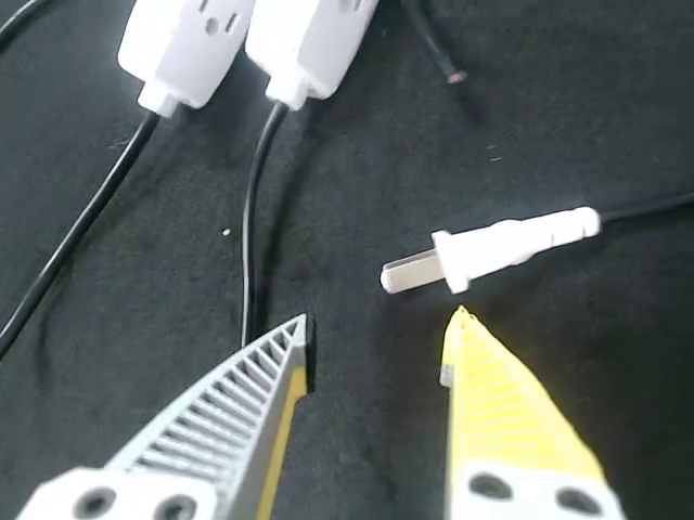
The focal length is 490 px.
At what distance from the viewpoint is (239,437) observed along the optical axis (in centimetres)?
8.7

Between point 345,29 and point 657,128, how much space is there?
89mm

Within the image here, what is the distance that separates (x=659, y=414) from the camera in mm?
120

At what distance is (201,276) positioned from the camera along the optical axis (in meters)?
0.167

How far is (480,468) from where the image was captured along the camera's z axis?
7.6cm

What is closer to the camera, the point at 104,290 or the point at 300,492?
the point at 300,492

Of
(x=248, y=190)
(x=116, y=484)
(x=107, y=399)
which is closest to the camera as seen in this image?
(x=116, y=484)

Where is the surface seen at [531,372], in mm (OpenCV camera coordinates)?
(52, 31, 130)

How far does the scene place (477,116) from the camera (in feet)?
0.470

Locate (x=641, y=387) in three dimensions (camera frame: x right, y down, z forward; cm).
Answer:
(7.5, 3.3, 12.2)

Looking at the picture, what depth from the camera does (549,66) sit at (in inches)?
5.45

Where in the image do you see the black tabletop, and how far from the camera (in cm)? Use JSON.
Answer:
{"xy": [541, 131], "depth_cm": 13.7}

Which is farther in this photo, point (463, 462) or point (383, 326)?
point (383, 326)

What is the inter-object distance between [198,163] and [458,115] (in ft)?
0.292

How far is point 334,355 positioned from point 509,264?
0.057m

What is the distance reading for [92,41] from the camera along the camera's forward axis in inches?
7.81

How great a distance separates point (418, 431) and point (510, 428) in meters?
0.053

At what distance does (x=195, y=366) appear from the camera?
163 millimetres
